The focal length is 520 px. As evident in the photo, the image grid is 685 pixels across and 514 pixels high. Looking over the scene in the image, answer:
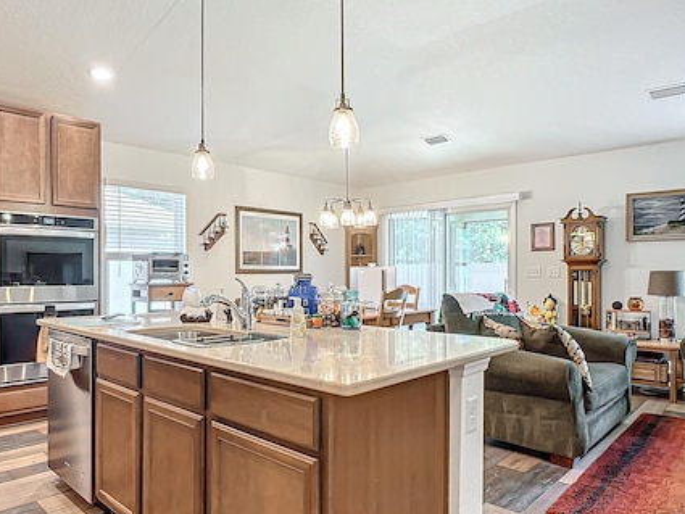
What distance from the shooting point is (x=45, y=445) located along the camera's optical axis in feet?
11.2

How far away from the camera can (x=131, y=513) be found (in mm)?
2212

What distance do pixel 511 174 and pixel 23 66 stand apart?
5.11 meters

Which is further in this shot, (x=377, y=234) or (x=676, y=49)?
(x=377, y=234)

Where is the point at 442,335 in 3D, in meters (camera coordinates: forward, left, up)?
(2.32, -0.43, -0.35)

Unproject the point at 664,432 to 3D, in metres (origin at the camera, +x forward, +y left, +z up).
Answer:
(3.84, -2.25, -1.24)

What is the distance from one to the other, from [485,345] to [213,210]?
14.7 ft

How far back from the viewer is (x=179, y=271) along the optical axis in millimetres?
5324

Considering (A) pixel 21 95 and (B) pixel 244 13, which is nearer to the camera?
(B) pixel 244 13

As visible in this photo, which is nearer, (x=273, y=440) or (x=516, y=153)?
(x=273, y=440)

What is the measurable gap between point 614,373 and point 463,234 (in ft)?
11.4

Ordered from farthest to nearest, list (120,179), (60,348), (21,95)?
(120,179), (21,95), (60,348)

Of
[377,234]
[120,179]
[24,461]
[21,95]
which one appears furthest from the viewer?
[377,234]

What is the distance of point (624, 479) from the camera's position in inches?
119

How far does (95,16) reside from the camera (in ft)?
9.68

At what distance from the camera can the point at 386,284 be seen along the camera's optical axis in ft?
20.0

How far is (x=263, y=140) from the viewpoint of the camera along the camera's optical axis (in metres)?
5.37

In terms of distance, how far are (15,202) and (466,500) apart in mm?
3752

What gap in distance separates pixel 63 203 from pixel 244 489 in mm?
3319

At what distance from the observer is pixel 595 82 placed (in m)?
4.07

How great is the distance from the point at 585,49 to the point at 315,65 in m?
1.78

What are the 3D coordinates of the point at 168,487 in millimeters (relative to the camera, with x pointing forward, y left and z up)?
(2001, 690, -910)

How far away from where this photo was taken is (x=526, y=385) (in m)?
3.29
